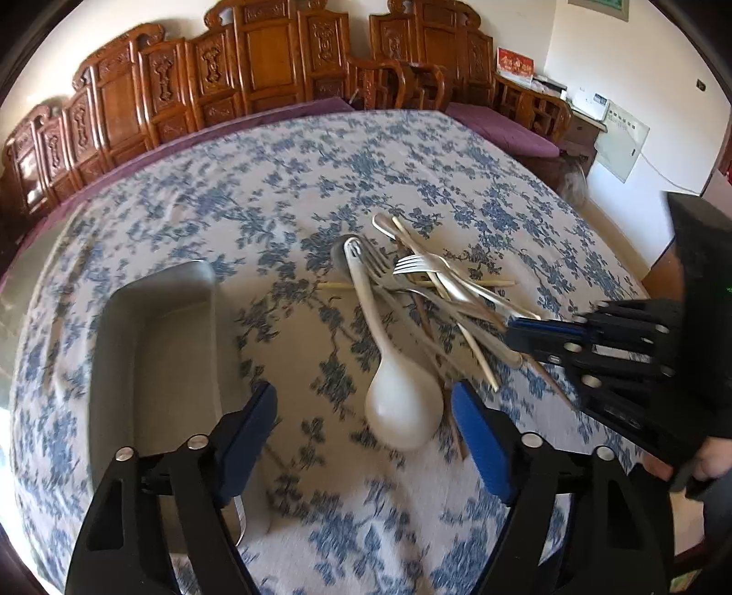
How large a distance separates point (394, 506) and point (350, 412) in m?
0.074

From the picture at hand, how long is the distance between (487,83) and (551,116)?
17.09 inches

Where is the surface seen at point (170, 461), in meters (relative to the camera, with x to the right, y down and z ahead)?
(-0.062, 0.047, 0.063)

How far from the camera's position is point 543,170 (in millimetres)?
903

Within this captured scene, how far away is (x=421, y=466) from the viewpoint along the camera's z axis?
168mm

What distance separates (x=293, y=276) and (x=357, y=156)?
0.869ft

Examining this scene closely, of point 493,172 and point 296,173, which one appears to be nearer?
point 296,173

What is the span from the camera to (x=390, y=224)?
0.297 m

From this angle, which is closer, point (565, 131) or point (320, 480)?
point (320, 480)

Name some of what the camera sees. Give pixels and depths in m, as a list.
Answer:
- big white ladle spoon (403, 406): 0.167 m
- grey rectangular tray (155, 348): 0.204 m

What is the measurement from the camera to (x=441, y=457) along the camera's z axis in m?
0.172

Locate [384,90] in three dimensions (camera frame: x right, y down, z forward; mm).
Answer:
(62, -703, 693)

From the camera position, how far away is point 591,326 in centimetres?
13.4

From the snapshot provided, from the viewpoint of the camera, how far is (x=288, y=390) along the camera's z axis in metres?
0.196

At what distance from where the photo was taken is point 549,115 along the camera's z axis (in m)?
0.844

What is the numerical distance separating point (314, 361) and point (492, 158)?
1.618 ft

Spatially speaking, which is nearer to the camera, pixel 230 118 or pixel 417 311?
pixel 417 311

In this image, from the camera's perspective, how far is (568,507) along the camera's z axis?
13.8cm
